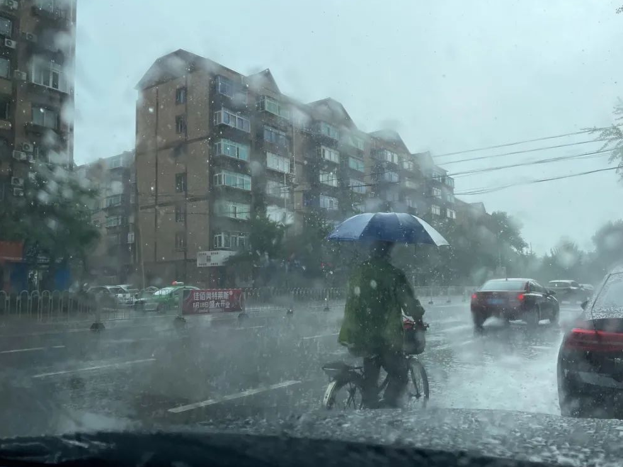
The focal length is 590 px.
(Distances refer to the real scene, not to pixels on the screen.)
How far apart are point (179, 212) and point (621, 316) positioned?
105ft

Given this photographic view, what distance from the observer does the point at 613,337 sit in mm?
3918

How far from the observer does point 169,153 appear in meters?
32.8

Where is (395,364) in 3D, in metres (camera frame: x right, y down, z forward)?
(0.63, 0.98, 4.42)

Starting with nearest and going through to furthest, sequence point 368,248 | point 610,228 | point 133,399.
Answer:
1. point 368,248
2. point 133,399
3. point 610,228

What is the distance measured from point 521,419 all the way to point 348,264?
31604mm

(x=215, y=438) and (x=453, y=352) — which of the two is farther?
(x=453, y=352)

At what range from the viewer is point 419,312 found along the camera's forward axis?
14.4 ft

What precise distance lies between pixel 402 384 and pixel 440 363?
448cm

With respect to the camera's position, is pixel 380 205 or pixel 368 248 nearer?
pixel 368 248

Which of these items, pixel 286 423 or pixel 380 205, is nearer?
pixel 286 423

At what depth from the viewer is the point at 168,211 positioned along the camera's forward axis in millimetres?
33938

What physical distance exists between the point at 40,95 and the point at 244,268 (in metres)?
13.4

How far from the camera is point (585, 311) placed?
443cm

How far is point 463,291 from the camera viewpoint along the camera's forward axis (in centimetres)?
4408

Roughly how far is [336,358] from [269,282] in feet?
72.4

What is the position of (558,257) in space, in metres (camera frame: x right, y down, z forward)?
(23.96, 2.35, 57.49)

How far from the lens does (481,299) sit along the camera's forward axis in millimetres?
14835

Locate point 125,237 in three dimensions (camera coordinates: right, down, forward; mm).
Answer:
(-13166, 288, 41673)

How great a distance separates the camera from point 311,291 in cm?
2390

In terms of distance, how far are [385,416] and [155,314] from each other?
1861 centimetres

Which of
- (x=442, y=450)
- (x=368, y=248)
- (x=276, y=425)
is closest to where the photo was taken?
(x=442, y=450)

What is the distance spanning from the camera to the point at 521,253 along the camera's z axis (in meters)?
57.0
